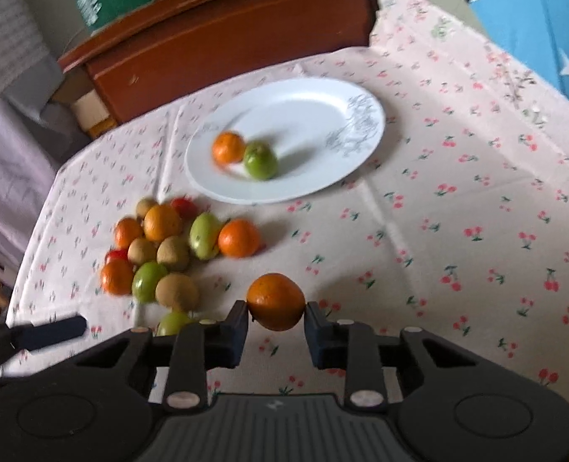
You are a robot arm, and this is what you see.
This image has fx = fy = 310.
**Please report the distance between the lens and the spot at (x=178, y=127).**
I'd say 383mm.

**What distance separates the spot at (x=392, y=310) from the camera?**
Maybe 174mm.

**How far is the spot at (x=277, y=450) from the spot at (x=65, y=153)?**
Approximately 718mm.

**The spot at (x=159, y=253): less than 120mm from camera? True or false?**
False

**Does the gap between the lens and the spot at (x=108, y=151) exceed 300mm? True or false?**
True

**Tell me the distance from the viewpoint to the spot at (x=195, y=263).**
I'd estimate 235mm.

**What is the depth value of the spot at (x=277, y=450)?**
It's roughly 43mm from the lens.

**Measure the spot at (x=178, y=127) to the spot at (x=195, y=263), straight line.**
I get 232mm.

